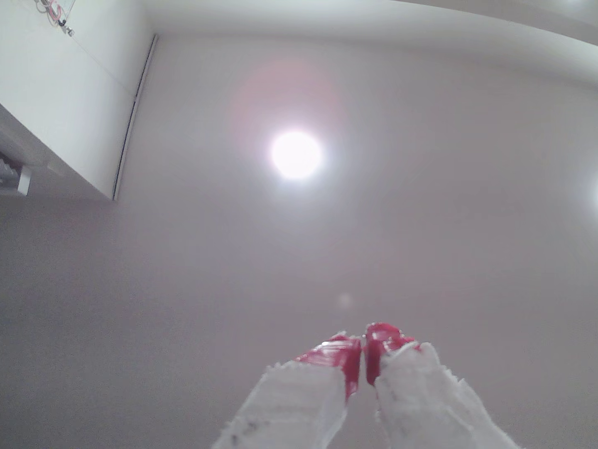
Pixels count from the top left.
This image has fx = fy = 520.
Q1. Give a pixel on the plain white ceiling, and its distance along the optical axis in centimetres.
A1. (443, 259), 86.9 centimeters

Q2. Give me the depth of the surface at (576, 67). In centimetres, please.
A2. 87.7 centimeters

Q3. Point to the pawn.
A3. Pawn not found

